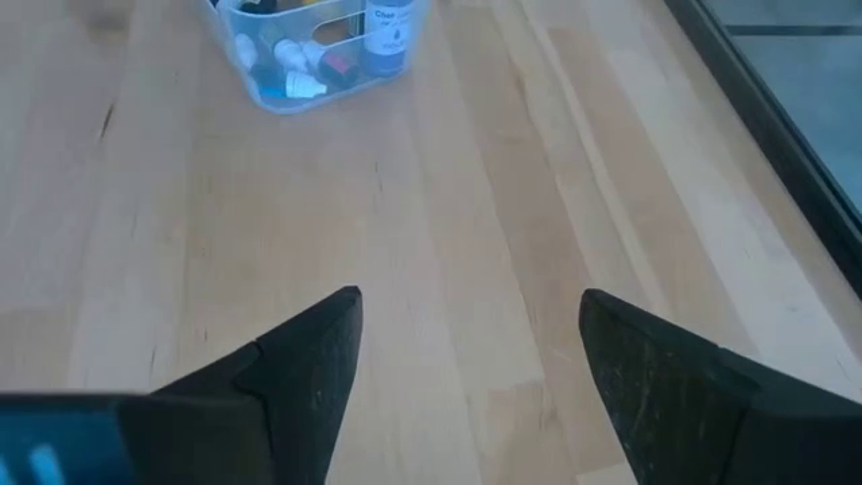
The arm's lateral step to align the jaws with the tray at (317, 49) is 8 centimeters to the left.
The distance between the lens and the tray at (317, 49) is 27 centimeters.
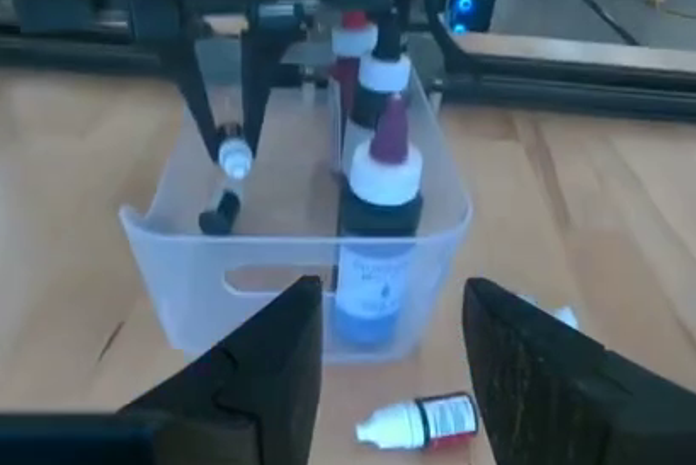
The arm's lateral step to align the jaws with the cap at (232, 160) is 7 centimeters to the left.
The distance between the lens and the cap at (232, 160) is 30 centimeters.
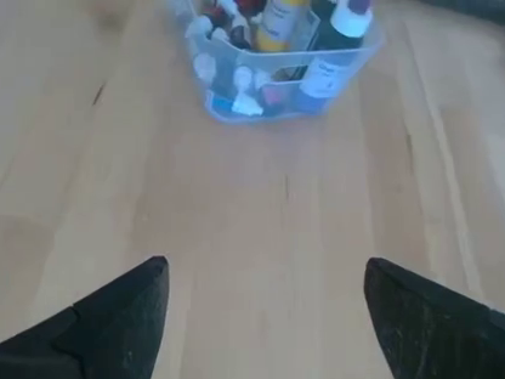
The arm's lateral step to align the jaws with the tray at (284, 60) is 3 centimeters to the right.
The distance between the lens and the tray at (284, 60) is 28 centimeters.
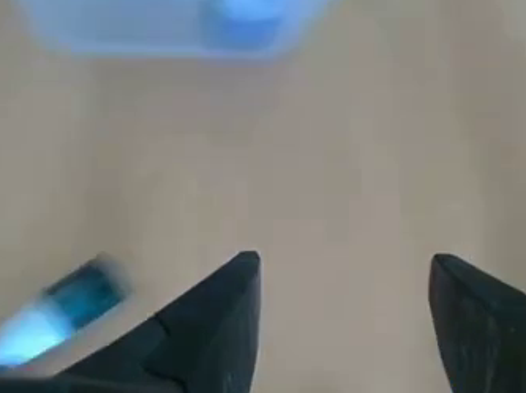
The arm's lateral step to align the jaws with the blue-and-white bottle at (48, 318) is 9 centimeters to the left.
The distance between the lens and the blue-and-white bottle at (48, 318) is 17 centimeters.
